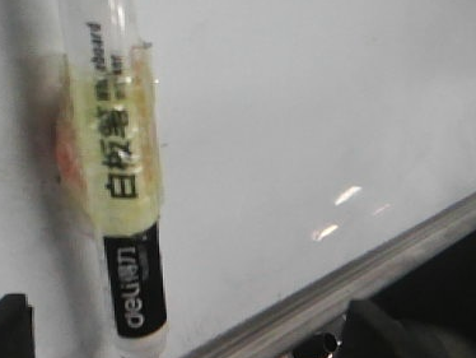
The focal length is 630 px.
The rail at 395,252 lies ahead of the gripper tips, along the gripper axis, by 15.1 centimeters.
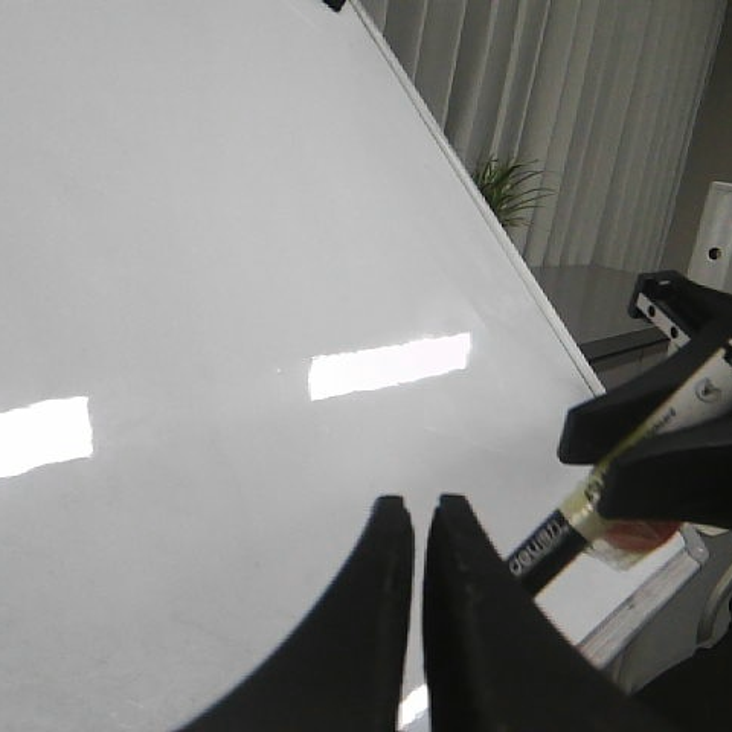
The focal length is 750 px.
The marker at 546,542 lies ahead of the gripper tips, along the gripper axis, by 9.2 centimeters.
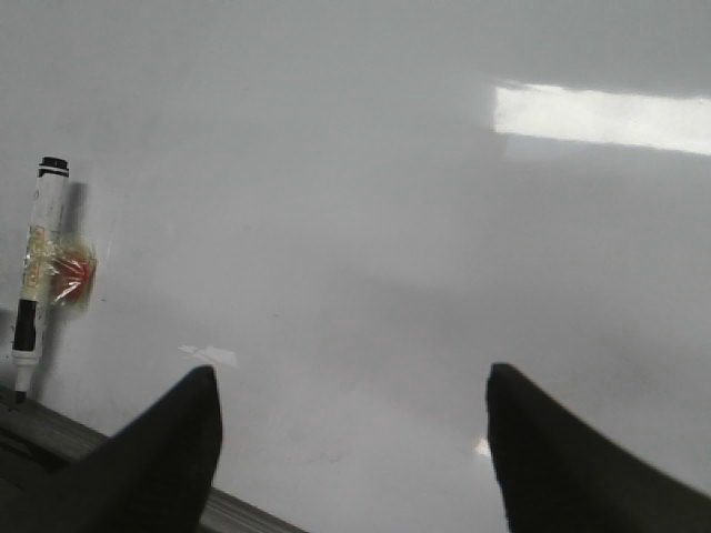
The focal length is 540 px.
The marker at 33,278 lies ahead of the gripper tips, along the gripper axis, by 20.1 centimeters.
